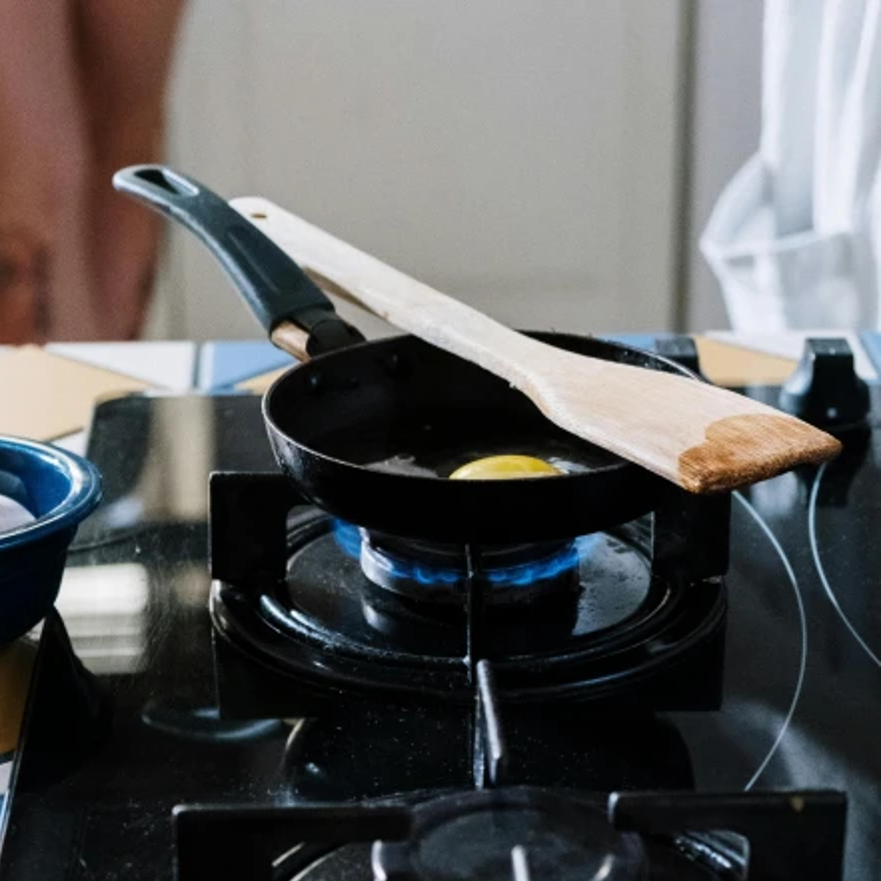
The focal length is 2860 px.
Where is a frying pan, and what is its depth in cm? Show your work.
Position in the image: (402, 406)
Opposite edges: (114, 182), (598, 530)
Apparent span = √((598 - 114)² + (530 - 182)²) = 596 px
Physical span ≈ 25.2 cm
Depth = focal length × physical span / apparent span = 2860 × 25.2 / 596 = 120.9 cm
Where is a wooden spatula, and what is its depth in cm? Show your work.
Position in the image: (570, 382)
Opposite edges: (234, 202), (822, 460)
Apparent span = √((822 - 234)² + (460 - 202)²) = 642 px
Physical span ≈ 24.1 cm
Depth = focal length × physical span / apparent span = 2860 × 24.1 / 642 = 107.4 cm
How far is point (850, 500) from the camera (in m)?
1.26
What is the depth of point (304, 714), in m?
1.07
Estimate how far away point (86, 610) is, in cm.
117.3
